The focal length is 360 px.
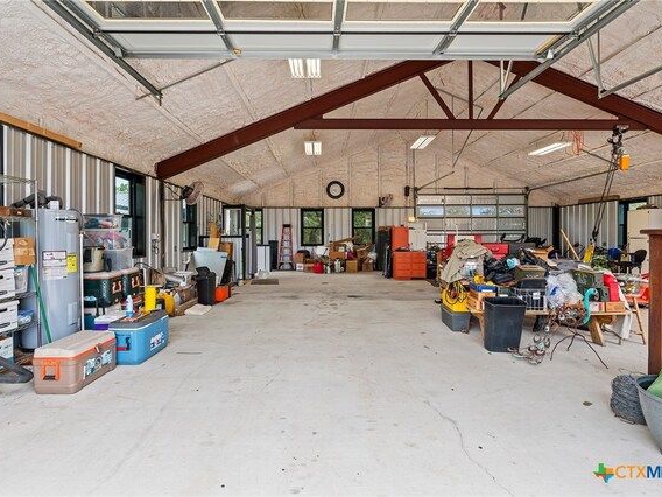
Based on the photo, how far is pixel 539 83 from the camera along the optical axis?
717 centimetres

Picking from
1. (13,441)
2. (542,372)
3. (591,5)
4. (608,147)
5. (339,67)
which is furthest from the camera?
(608,147)

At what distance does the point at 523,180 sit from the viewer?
13836mm

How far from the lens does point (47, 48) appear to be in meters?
3.16

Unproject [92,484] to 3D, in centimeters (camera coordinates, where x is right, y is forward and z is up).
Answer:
(-123, 182, -121)

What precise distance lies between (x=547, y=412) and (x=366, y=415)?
52.3 inches

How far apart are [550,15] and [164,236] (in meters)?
6.83

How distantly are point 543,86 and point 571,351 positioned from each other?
5.97 m

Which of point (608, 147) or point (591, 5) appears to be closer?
point (591, 5)

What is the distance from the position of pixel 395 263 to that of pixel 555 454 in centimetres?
907

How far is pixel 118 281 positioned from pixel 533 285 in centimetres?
502

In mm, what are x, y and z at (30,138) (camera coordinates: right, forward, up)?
(-3305, 3870, 1211)

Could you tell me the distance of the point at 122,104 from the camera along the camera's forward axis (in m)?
4.53

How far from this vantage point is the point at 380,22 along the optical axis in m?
2.94

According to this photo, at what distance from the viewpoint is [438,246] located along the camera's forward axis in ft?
41.1

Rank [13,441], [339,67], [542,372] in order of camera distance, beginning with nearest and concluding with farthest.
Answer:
[13,441] → [542,372] → [339,67]

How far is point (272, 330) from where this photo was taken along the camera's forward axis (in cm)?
504

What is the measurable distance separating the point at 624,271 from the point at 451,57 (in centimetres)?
709

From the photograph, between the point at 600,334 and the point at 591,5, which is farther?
the point at 600,334

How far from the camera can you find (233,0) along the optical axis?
116 inches

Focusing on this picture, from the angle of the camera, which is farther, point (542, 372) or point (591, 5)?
point (542, 372)

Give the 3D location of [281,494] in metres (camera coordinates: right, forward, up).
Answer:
(-0.25, 1.79, -1.22)

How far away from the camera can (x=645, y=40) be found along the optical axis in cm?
533
